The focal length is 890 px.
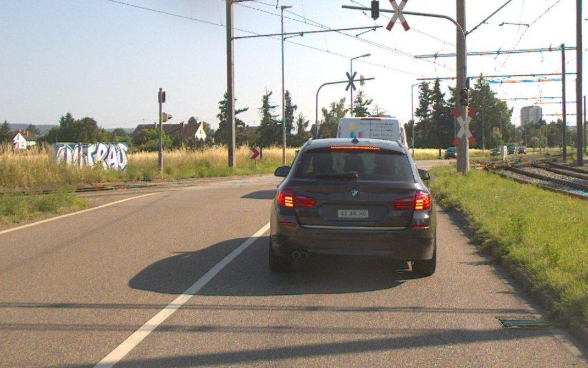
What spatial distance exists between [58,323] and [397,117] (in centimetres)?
1586

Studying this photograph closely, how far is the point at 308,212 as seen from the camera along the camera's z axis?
9.10 metres

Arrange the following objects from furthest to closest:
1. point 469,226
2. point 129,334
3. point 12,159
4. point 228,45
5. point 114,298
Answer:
point 228,45
point 12,159
point 469,226
point 114,298
point 129,334

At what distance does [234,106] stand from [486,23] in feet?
40.5

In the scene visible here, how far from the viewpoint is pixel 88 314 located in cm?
771

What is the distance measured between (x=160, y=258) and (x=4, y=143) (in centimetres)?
1969

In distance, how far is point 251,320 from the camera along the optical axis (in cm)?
749

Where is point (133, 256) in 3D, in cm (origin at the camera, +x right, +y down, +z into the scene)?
(-198, 84, 1121)

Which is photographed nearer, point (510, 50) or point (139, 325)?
point (139, 325)

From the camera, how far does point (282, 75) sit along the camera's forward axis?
49.9m

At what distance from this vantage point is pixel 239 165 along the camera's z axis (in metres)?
42.5

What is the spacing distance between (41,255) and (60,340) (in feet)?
15.7

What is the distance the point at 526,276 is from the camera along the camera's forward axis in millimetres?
9382

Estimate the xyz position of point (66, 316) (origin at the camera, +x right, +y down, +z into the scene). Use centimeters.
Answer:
(-188, 104, 758)

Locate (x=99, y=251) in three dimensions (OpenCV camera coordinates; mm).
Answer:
(-2504, 819, 11721)

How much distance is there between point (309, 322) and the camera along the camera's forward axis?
7.44m

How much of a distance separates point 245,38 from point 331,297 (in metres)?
31.9

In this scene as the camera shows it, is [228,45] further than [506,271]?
Yes

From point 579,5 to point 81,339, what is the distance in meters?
56.4

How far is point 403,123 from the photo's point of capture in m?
22.3

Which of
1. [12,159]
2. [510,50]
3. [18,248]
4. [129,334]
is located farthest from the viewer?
[510,50]

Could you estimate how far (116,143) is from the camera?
114ft

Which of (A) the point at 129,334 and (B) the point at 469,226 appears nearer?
(A) the point at 129,334
